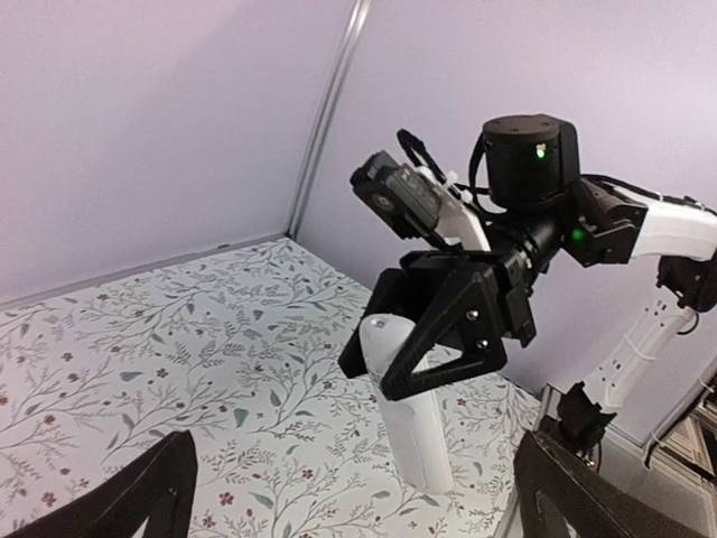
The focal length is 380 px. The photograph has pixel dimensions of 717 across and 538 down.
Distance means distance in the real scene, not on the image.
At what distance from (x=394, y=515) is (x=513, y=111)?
27.83 inches

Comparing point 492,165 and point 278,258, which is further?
point 278,258

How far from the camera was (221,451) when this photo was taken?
15.65 inches

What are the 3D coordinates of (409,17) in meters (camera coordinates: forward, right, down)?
(0.729, 0.121, -0.549)

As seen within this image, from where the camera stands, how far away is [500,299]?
21.5cm

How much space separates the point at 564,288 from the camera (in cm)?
68.0

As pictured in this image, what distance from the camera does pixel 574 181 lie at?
26.2 centimetres

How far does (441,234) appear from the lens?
0.241 meters

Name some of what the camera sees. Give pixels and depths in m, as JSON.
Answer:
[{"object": "remote control", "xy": [417, 426], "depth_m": 0.218}]

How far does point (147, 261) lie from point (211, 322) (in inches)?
8.62

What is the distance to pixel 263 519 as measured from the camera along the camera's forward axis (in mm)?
340

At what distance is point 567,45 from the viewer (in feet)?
1.869

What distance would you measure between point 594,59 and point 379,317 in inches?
26.88

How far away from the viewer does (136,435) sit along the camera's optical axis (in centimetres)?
36.8

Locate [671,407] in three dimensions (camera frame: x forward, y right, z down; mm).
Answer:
(564, 653, 297)

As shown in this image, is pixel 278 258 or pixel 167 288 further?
pixel 278 258

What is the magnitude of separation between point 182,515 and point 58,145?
0.578 m

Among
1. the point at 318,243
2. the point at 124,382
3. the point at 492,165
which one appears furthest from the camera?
the point at 318,243
